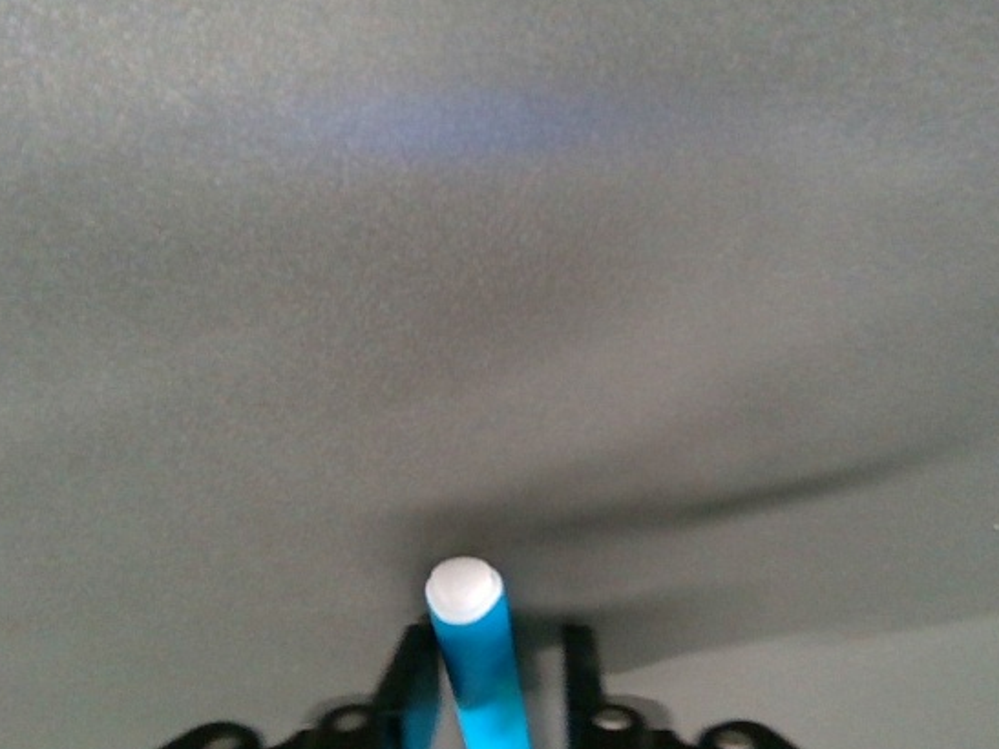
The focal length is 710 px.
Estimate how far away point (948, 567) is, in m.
0.136
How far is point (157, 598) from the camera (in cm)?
14.0
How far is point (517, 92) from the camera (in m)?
0.089
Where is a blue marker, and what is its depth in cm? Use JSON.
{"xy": [462, 590], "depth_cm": 13.1}
